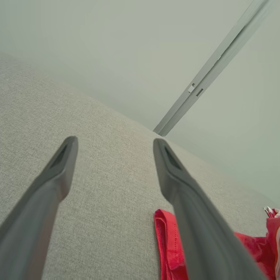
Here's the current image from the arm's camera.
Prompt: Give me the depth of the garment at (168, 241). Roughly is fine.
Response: 24 cm.

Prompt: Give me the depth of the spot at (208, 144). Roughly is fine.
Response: 89 cm.

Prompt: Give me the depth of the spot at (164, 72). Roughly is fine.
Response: 72 cm.

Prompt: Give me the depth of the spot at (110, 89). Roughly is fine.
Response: 74 cm.

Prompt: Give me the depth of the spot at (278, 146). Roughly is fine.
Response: 90 cm.

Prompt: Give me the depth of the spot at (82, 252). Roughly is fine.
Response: 19 cm.

